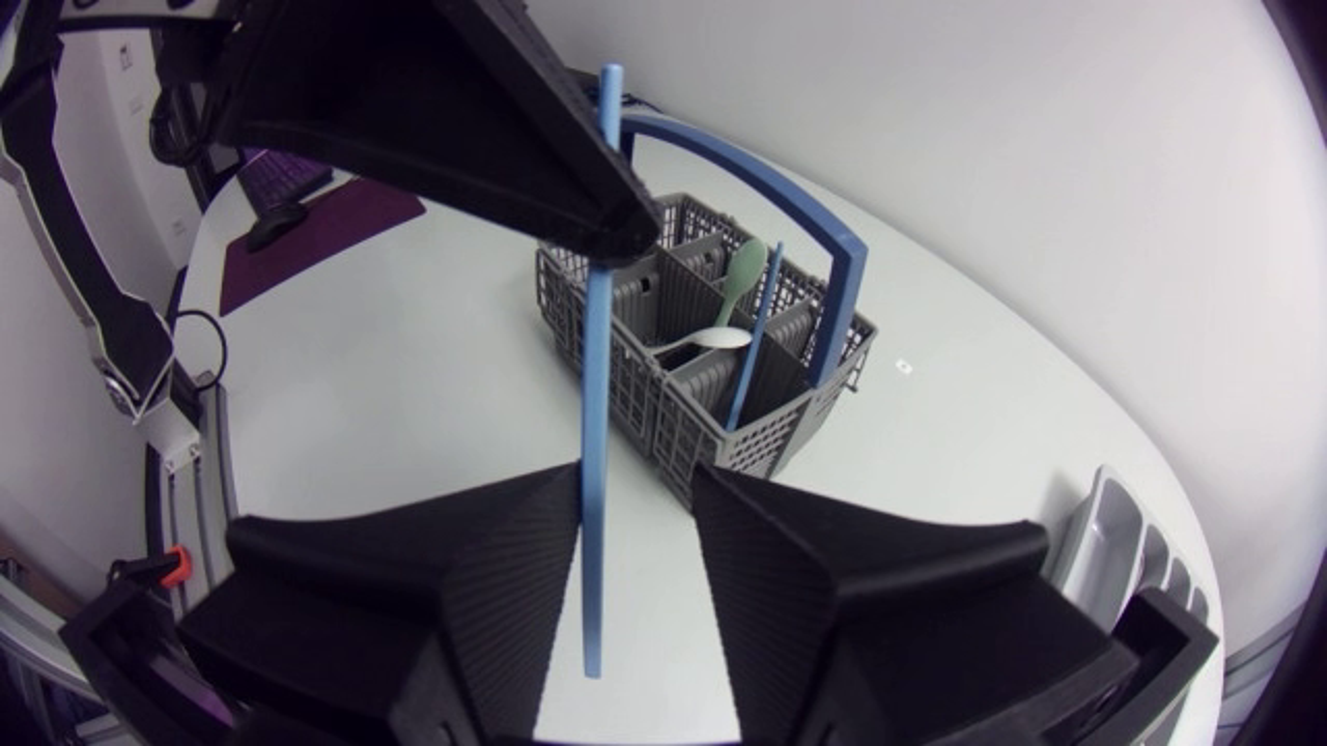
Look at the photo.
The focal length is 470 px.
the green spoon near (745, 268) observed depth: 27.6 centimeters
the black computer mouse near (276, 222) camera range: 56.0 centimeters
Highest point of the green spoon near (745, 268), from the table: 16.5 centimeters
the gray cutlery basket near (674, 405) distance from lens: 25.3 centimeters
